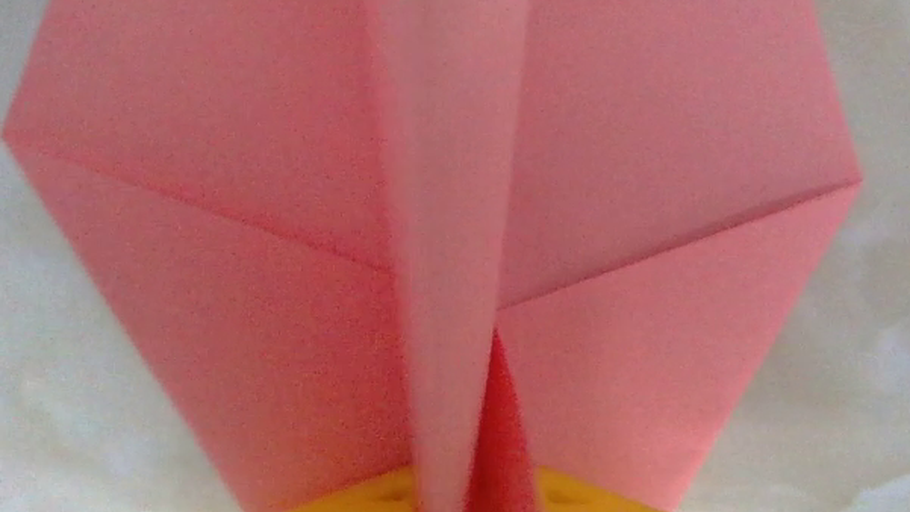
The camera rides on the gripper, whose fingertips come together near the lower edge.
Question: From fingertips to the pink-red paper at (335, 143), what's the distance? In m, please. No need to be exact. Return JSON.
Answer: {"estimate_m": 0.06}

